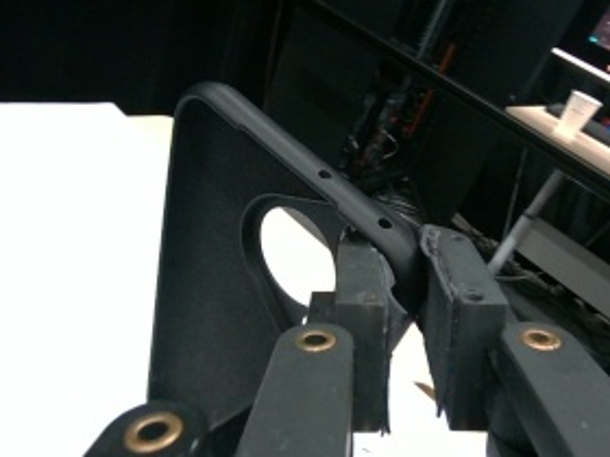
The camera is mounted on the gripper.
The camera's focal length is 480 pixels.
Query: What depth would a depth sensor at the camera report for the point at (547, 294)?
Result: 1.86 m
Query: how far the point at (393, 159) from the point at (75, 181)
Result: 1.76 m
Query: Work out whether the point at (75, 181) or the point at (133, 327) is the more distant one.
Result: the point at (75, 181)
Query: In this picture, how far from the camera is the point at (177, 40)?
Result: 1.59 m
Query: I need to know if the point at (338, 153) is closer than 2 m to the camera.
Result: yes
